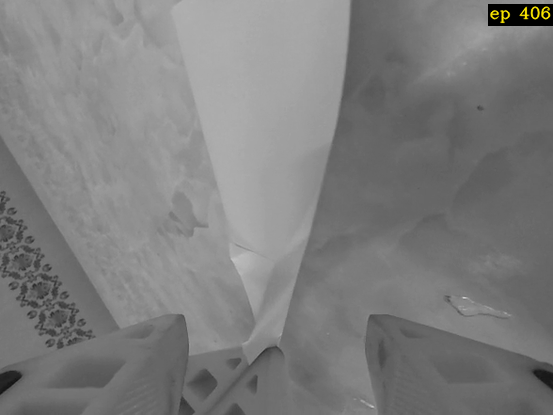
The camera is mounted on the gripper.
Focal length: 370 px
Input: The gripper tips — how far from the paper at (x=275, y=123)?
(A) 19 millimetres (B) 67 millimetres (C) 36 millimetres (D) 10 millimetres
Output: B
